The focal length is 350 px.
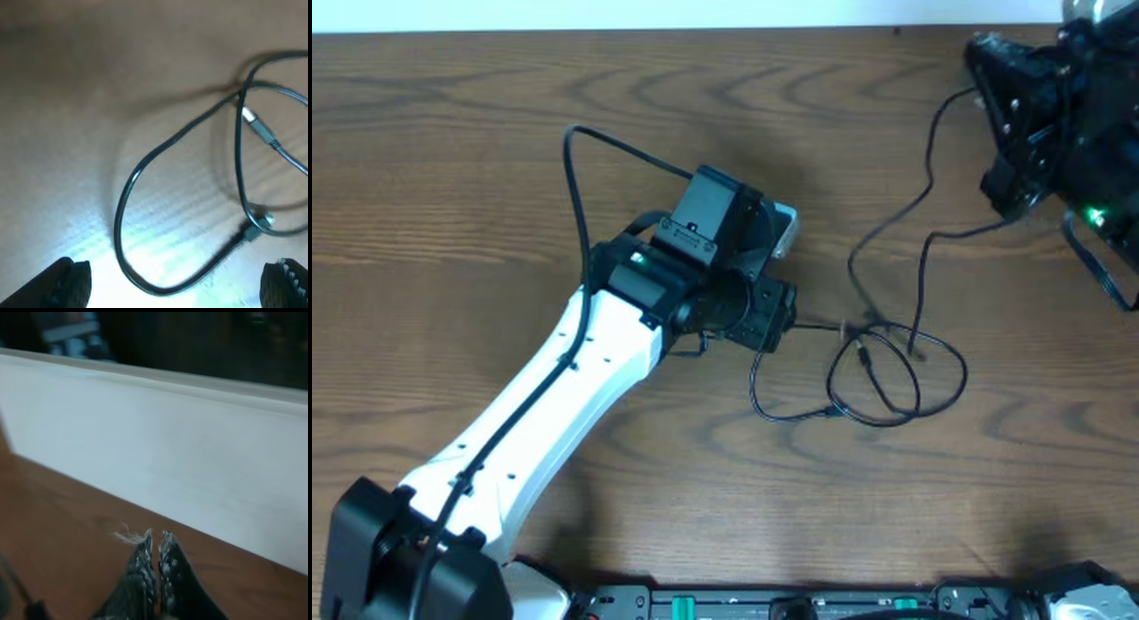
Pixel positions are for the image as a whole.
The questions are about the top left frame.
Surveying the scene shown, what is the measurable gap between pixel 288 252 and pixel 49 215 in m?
0.18

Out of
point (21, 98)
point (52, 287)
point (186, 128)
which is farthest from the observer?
point (186, 128)

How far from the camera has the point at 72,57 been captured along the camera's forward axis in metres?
0.23

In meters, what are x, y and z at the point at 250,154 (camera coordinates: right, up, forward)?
(0.073, 0.000, 0.259)

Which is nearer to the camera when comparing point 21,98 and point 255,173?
point 21,98

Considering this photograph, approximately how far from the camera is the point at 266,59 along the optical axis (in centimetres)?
25.9

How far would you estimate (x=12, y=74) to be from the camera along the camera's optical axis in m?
0.22

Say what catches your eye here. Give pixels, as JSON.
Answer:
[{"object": "black cord", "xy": [239, 161]}]

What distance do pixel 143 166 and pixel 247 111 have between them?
0.09 m

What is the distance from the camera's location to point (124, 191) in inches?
9.35

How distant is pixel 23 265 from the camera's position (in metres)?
0.23

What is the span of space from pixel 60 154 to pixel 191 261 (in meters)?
0.12

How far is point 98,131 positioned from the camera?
0.768ft

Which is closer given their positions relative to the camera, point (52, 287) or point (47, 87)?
point (52, 287)

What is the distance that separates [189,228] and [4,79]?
6.21 inches

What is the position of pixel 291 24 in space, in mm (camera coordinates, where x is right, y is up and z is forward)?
(107, 101, 263)

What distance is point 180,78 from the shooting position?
24.5cm

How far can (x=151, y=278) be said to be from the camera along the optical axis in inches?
9.68
